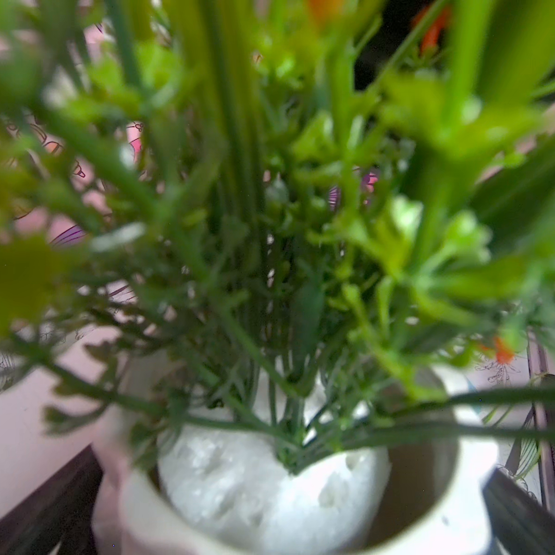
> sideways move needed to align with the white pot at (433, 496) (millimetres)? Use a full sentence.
For the fingers to line up with the white pot at (433, 496), the hand should shift 34 millimetres to the right.
